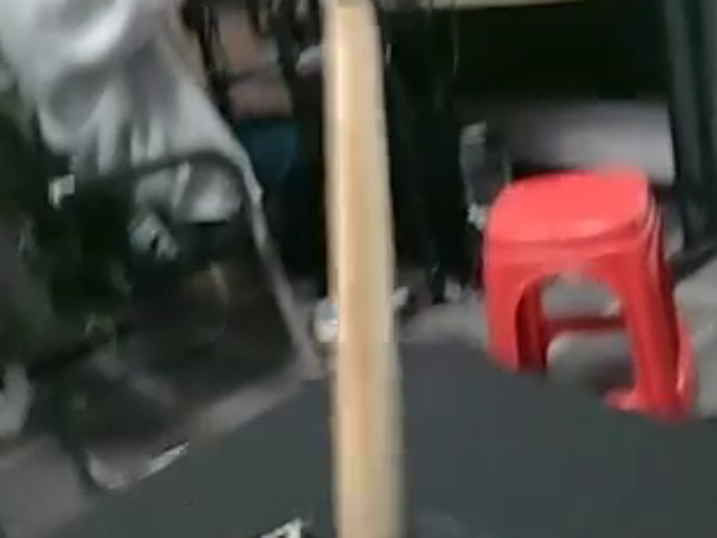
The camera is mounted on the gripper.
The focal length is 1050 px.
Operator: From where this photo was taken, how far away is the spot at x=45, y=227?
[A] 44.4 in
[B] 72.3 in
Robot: B
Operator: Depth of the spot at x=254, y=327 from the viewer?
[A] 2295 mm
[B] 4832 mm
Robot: A
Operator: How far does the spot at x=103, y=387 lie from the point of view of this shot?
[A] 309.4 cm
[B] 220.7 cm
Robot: B
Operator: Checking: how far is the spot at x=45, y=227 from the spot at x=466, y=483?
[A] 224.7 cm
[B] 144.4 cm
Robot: B
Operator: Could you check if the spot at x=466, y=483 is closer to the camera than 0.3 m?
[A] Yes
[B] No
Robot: B
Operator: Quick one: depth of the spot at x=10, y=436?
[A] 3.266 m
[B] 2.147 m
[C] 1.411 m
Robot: B
